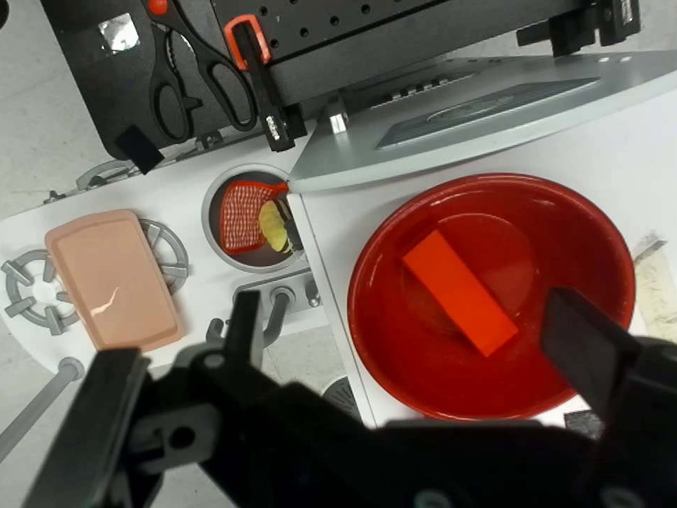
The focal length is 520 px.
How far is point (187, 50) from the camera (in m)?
0.434
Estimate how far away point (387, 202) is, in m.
0.336
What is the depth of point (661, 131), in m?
0.307
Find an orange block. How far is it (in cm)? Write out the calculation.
Pixel: (433, 262)
Opposite edges: (418, 244), (501, 343)
Size in pixels = sqrt((501 - 418)^2 + (343 - 244)^2) = 129 px
True size ≈ 8.7 cm
Distance = focal length * true size / size in pixels = 520 * 8.7 / 129 = 35.1 cm
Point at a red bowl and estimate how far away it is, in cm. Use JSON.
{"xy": [536, 240], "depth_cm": 33.1}
